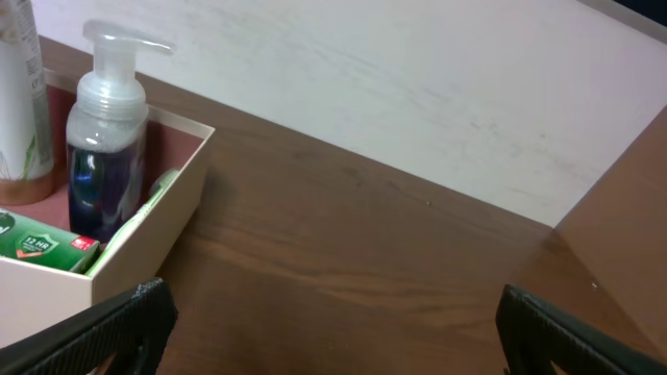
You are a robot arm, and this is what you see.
- distance from camera to the green packet?
a: 32 inches
b: 21 inches
c: 9 inches
d: 14 inches
- c
- Should the end effector go left or right so it's aligned with the green packet?
a: left
b: right
- a
